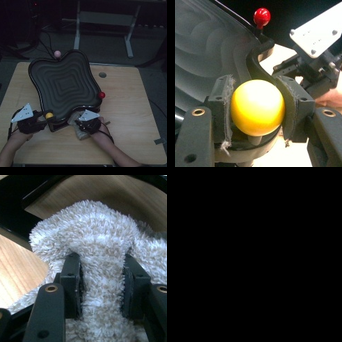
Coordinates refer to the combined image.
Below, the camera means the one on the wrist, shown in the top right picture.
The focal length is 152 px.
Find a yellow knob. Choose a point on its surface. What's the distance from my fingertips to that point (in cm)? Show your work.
Where the fingertips would meet: at (253, 93), depth ≈ 11.4 cm
Yellow knob: at (258, 106), depth ≈ 8.4 cm
Forward = object depth - fingertip depth = 8.4 - 11.4 = -3.0 cm
Right of the fingertips ≈ 0.0 cm
Down from the fingertips ≈ 0.5 cm
Distance = sqrt(forward^2 + right^2 + down^2) = sqrt((-3.0)^2 + 0.0^2 + 0.5^2) = 3.0 cm
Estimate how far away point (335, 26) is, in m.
0.171
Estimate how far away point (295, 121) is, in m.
0.076
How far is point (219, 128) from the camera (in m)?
0.076
